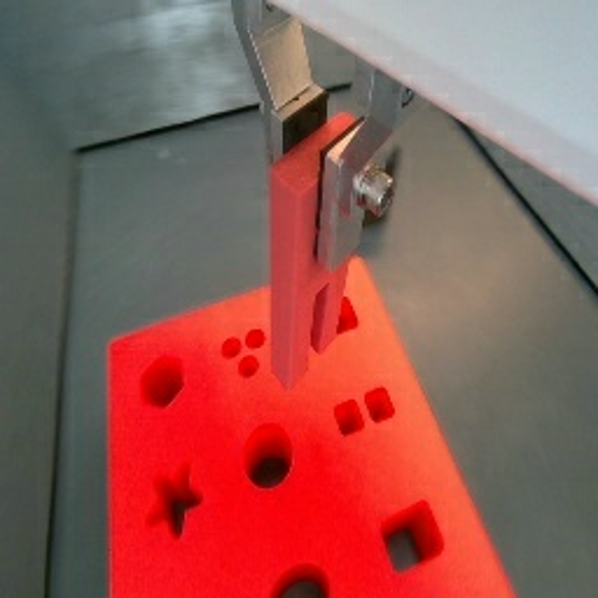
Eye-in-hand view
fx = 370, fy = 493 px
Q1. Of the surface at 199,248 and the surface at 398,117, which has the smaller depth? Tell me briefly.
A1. That's the surface at 398,117.

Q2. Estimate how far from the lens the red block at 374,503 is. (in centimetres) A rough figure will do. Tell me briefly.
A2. About 24 centimeters.

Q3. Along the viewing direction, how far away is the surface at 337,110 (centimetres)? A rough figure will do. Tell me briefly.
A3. Maybe 55 centimeters.

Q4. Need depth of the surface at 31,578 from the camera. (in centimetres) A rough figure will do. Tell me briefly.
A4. It's 25 centimeters away.

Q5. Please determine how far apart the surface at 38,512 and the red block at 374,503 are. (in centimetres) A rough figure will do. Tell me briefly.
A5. It comes to 25 centimeters.

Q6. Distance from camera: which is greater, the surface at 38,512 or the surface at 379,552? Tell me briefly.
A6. The surface at 38,512, I'd say.

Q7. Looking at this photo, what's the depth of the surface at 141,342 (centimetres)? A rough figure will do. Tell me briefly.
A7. 30 centimeters from the camera.

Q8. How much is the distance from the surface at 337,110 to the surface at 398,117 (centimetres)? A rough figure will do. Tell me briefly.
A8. Straight line: 49 centimeters.

